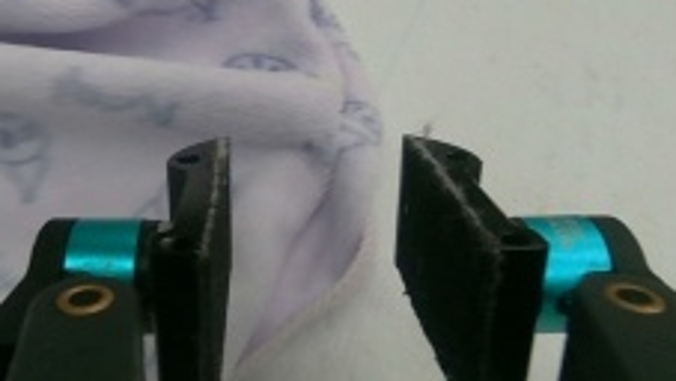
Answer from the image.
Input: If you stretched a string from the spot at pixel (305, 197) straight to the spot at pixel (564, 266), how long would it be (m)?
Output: Best guess: 0.064 m.
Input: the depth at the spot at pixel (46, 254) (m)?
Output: I'd say 0.073 m.
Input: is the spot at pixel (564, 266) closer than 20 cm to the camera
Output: Yes.
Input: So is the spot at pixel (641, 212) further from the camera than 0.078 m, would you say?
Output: Yes.
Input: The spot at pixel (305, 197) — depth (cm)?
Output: Maybe 13.4 cm.
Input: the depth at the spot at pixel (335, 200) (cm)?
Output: The spot at pixel (335, 200) sits about 13.9 cm away.
